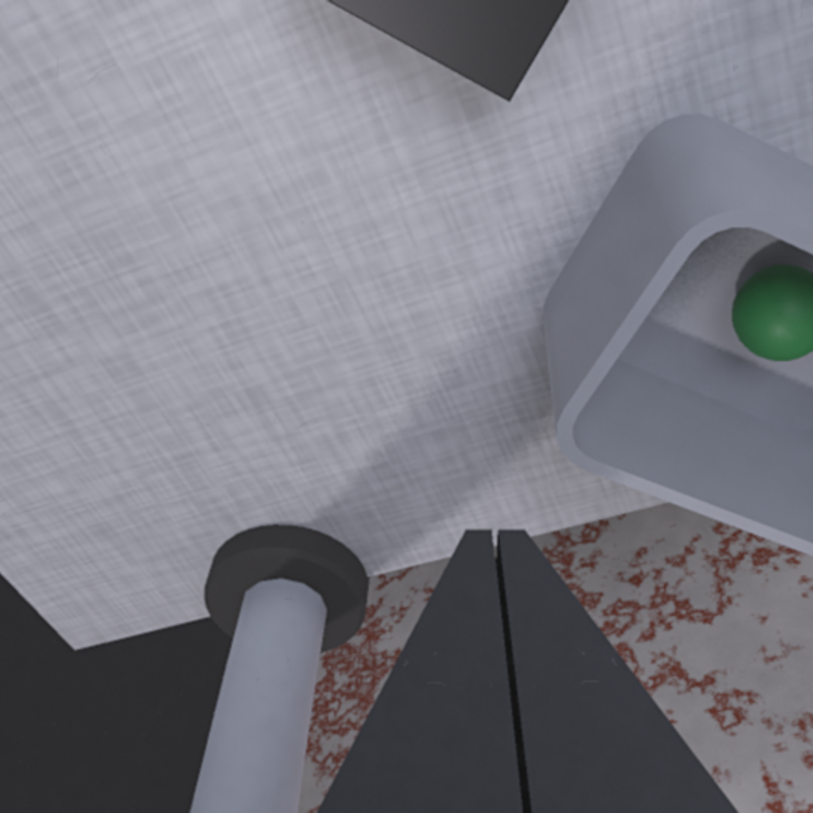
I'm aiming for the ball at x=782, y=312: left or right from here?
right
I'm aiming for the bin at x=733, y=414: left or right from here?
right
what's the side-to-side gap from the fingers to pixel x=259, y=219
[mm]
80 mm to the left
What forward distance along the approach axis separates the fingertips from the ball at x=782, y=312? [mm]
213 mm
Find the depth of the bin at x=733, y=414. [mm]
430 mm
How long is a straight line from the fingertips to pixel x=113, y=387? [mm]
348 mm
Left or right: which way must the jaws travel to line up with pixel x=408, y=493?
left
